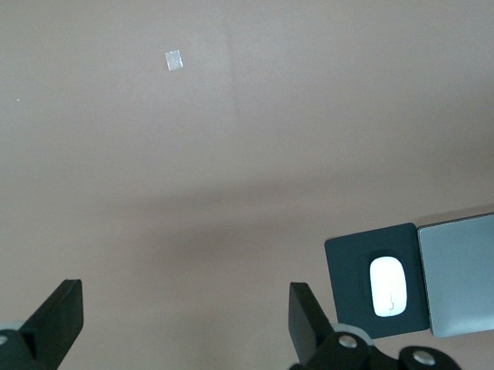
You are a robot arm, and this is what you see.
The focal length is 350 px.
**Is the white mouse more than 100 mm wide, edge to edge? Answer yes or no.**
No

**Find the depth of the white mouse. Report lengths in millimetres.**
619 mm

